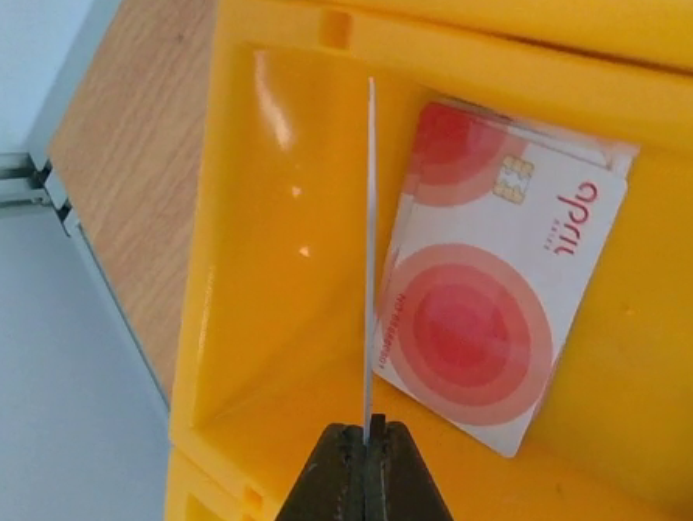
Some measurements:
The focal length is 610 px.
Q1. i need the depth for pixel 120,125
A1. 29.3 cm

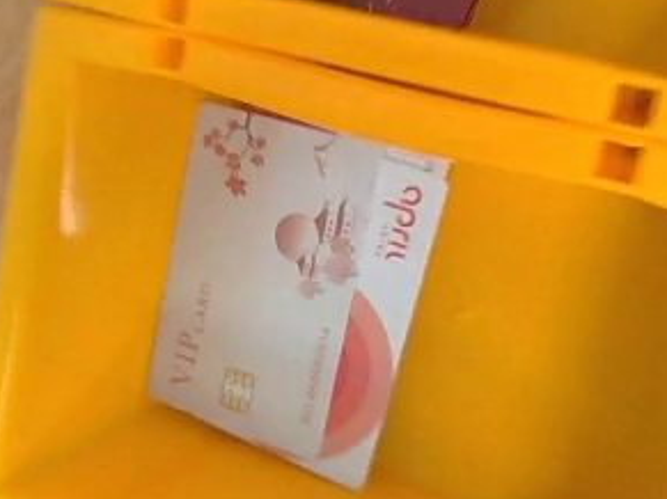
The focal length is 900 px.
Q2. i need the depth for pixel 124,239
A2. 22.5 cm

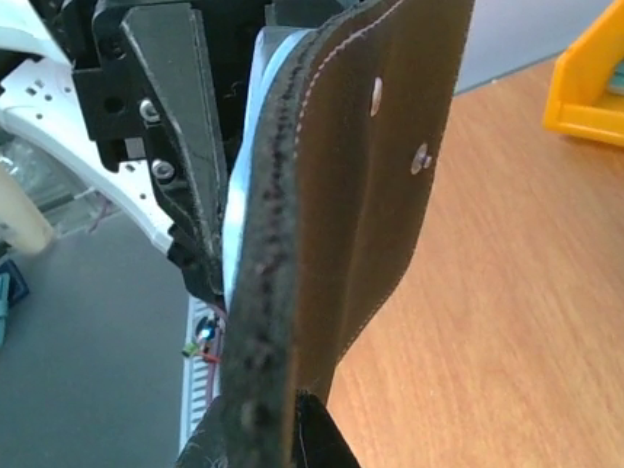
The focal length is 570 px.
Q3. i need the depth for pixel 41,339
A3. 68.5 cm

